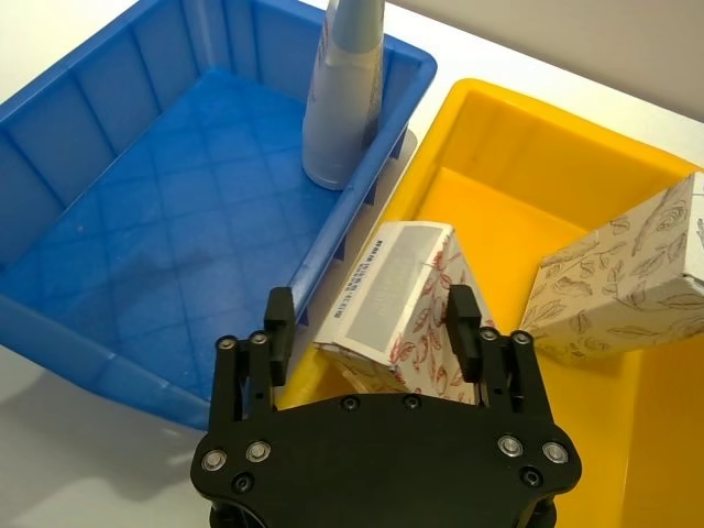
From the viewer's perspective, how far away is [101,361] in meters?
0.170

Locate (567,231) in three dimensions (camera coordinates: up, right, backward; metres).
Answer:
(0.022, 0.148, -0.300)

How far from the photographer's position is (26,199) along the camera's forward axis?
23.6cm

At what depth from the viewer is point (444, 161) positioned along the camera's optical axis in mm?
306

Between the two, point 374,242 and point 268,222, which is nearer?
point 374,242

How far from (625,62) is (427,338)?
37.2 centimetres

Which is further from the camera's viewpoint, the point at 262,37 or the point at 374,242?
the point at 262,37

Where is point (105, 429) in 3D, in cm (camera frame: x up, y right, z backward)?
(-8.1, -12.1, -20.8)

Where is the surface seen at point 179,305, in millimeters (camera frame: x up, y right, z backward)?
(-24, -99, -245)

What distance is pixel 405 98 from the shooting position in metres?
0.246

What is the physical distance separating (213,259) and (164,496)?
0.127m

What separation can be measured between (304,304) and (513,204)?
0.633 ft

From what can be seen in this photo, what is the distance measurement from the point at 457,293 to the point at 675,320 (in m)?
0.098

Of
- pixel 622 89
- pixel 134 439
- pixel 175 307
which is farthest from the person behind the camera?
pixel 622 89

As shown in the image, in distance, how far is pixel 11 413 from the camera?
206 millimetres

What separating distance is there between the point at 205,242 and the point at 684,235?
0.243 meters

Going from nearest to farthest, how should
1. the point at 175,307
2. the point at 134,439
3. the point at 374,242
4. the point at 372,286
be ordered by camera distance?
1. the point at 372,286
2. the point at 374,242
3. the point at 134,439
4. the point at 175,307

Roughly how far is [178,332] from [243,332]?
0.035 meters

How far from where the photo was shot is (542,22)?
0.385m

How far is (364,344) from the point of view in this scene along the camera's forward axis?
0.142 meters

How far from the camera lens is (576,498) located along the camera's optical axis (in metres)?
0.217

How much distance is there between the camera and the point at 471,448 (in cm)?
10.7

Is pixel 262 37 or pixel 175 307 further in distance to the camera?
pixel 262 37
